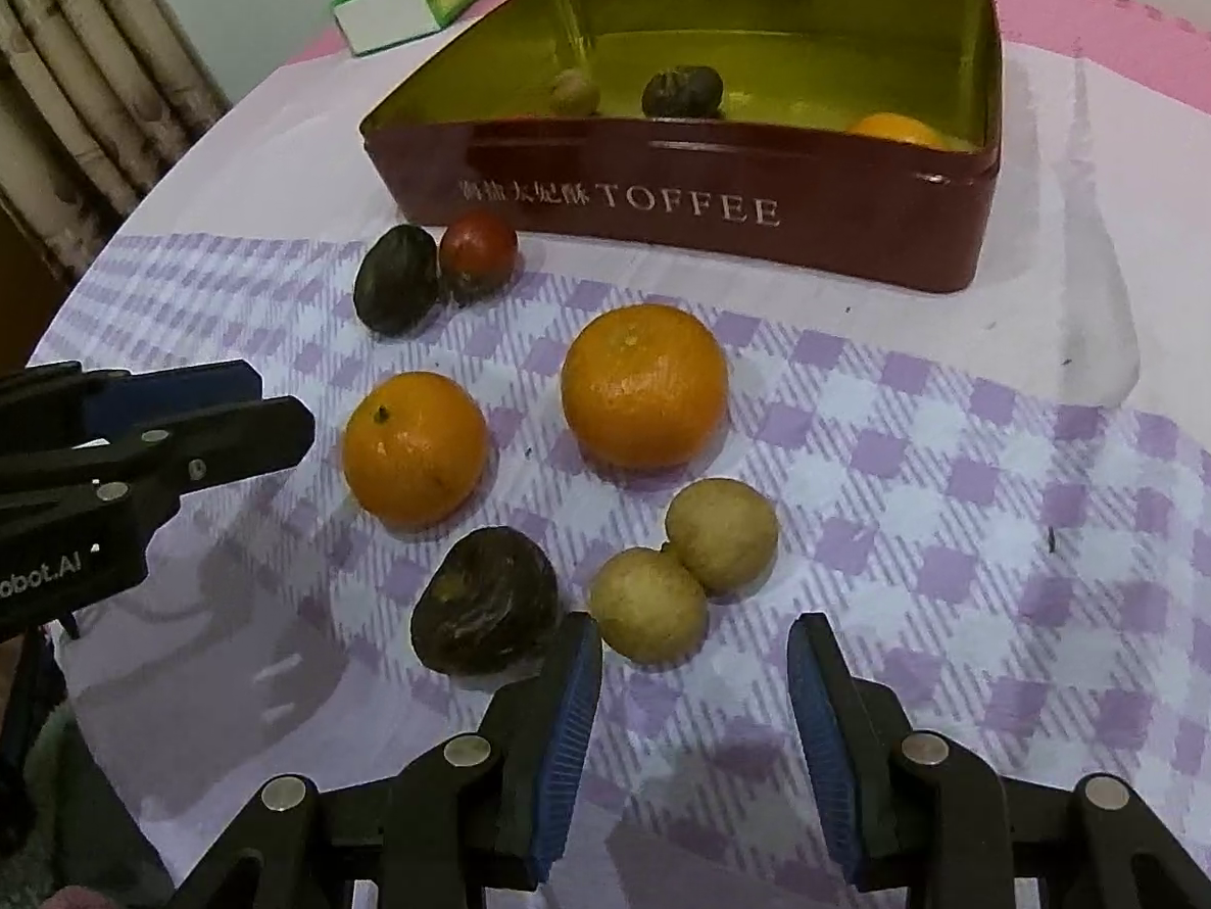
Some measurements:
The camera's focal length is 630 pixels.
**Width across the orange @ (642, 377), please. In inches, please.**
approx. 1.6 inches

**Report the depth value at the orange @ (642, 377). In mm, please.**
approx. 143 millimeters

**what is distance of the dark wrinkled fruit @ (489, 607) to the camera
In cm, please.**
approx. 12.6 centimeters

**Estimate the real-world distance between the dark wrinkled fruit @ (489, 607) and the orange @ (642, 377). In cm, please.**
approx. 6.1 centimeters

